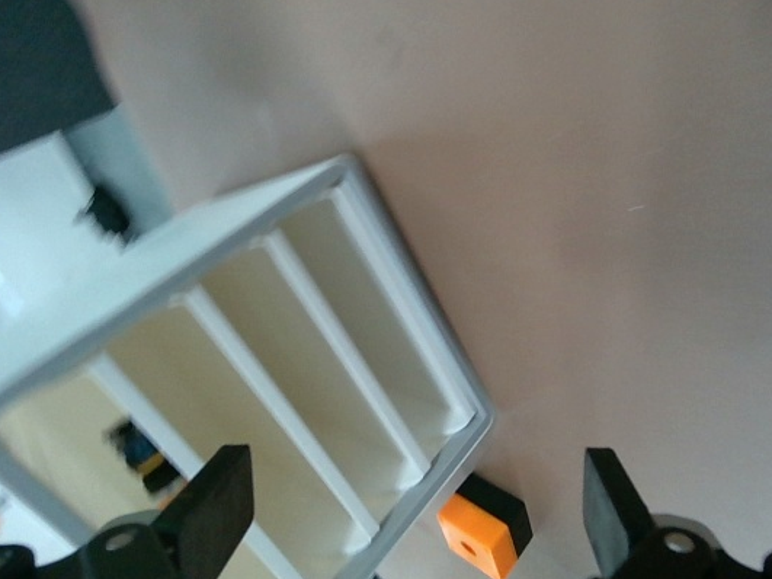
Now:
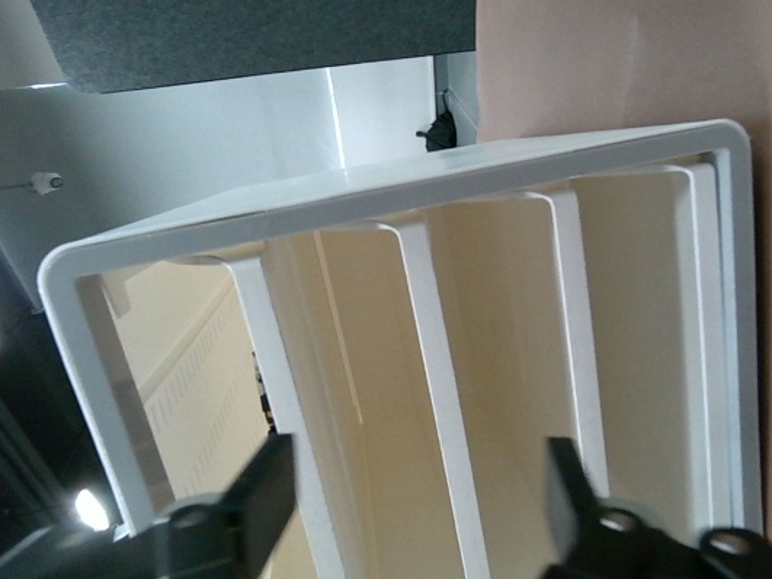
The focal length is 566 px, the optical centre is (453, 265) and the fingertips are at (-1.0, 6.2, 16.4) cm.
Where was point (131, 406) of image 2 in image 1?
[48, 490]
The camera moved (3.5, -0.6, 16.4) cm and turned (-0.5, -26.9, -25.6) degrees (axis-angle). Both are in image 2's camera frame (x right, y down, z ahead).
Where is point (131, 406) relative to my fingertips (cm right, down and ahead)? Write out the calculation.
Same point in image 1: (48, 490)
Lens distortion: small
With the camera's turn undone = (48, 490) rotated by (0.5, 26.9, 25.6) degrees = (319, 334)
Disparity in x = 319 − 131 = 188 px
Pixels from centre = 319 − 453 = -134 px
Depth = (focal length × move right − pixels from centre × move ahead) / disparity = (566 × 3.5 − (-134) × 16.4) / 188 = (1981 − (-2197.6)) / 188 = 4178.6 / 188 = 22.2 cm
Right of the camera ≈ -12.8 cm
Down from the camera ≈ 5.6 cm
From the fingertips = (right, down, depth) − fingertips = (-12.8, 5.6, 22.2) − (-1.0, 6.2, 16.4) = (-11.8, -0.6, 5.8) cm
Between the fingers? no
